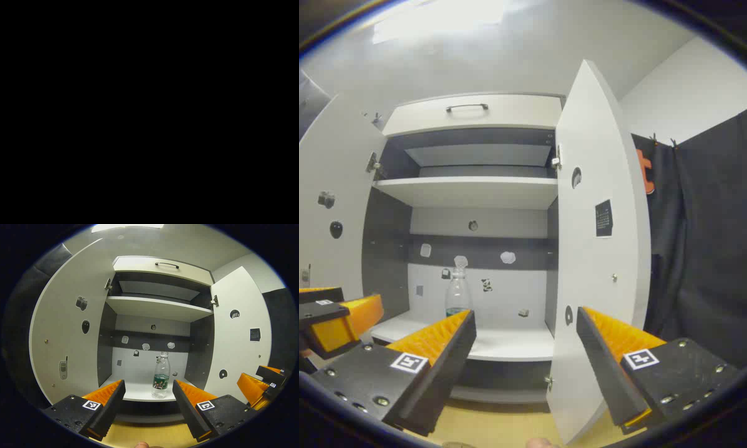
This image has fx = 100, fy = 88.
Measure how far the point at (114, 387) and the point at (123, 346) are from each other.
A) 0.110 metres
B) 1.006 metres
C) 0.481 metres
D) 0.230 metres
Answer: C) 0.481 metres
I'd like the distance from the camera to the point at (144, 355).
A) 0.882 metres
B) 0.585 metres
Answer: B) 0.585 metres
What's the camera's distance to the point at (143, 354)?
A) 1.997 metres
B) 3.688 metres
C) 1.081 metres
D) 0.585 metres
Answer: D) 0.585 metres
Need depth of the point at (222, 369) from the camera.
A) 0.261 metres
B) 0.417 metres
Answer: A) 0.261 metres
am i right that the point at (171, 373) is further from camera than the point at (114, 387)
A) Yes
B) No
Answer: A) Yes
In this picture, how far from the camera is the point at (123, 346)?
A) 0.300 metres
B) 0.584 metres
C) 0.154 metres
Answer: B) 0.584 metres
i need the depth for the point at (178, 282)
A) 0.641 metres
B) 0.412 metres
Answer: B) 0.412 metres
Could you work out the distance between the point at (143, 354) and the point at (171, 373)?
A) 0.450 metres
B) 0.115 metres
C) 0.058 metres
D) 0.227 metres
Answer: D) 0.227 metres
